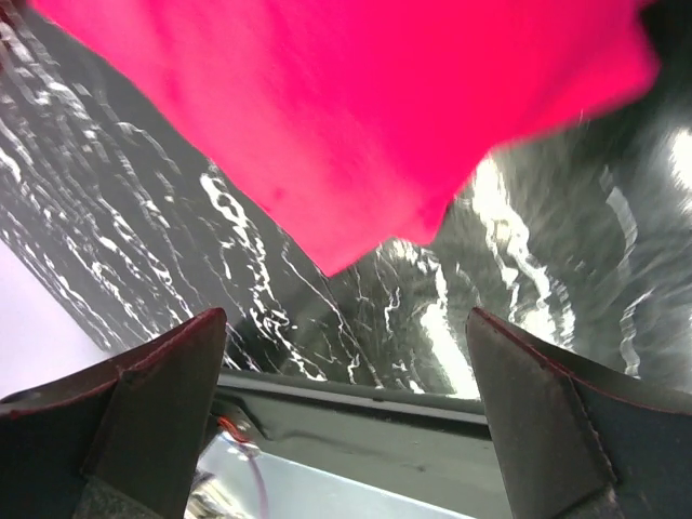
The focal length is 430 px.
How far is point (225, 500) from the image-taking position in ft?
2.651

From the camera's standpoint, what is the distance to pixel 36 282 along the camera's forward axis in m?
0.672

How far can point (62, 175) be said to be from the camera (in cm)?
40.2

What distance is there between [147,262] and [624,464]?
431 mm

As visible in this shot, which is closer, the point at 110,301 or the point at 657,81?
the point at 657,81

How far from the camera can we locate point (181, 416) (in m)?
0.111

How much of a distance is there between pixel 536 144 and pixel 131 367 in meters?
0.164

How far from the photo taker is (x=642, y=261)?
0.583 ft

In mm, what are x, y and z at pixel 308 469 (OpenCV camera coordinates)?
(-52, 258, 529)

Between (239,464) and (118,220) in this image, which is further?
(239,464)

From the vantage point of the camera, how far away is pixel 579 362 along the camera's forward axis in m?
0.095

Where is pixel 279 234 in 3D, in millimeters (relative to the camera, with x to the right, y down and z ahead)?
(-48, -20, 289)

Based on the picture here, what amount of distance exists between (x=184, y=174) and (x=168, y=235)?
84 mm

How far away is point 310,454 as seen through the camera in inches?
19.44

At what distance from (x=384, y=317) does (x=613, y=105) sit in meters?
0.178

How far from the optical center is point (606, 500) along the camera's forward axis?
0.072 meters

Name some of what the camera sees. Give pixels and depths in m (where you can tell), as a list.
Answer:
- t-shirt (357, 107)
- table (357, 324): 0.305 m

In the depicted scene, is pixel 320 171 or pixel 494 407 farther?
pixel 320 171
